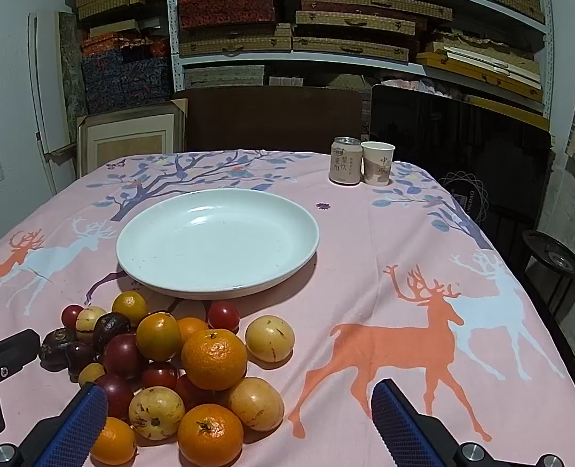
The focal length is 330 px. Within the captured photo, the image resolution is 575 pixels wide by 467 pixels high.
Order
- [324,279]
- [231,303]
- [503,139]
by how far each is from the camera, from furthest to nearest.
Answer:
[503,139] → [324,279] → [231,303]

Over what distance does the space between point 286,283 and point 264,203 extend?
0.171m

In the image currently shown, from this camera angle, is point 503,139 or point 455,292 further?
point 503,139

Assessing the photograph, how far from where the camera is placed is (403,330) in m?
0.311

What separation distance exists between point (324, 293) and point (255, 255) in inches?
4.09

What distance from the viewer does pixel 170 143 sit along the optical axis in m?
1.494

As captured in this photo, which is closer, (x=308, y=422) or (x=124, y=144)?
(x=308, y=422)

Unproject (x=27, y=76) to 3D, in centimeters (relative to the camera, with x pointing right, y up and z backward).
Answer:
(-120.9, 86.3, -111.1)

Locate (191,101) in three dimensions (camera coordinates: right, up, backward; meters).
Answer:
(-0.440, 0.666, -1.482)

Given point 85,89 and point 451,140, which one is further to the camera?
point 85,89

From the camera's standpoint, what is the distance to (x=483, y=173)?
54.44 inches

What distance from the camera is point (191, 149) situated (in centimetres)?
155.2

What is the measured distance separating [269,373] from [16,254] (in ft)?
1.488

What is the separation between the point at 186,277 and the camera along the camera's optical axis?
0.362 metres

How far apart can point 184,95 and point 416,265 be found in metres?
1.453

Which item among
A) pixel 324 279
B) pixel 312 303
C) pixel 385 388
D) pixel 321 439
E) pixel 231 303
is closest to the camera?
pixel 385 388

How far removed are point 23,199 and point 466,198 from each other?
2149 mm

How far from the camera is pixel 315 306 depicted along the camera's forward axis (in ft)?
1.104

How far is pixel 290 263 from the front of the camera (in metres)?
0.388

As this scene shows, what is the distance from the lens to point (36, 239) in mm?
436

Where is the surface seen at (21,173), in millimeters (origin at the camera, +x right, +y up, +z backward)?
(-1263, 366, -1207)

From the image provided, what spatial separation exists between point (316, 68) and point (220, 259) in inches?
54.39

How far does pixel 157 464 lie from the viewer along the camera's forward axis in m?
0.171
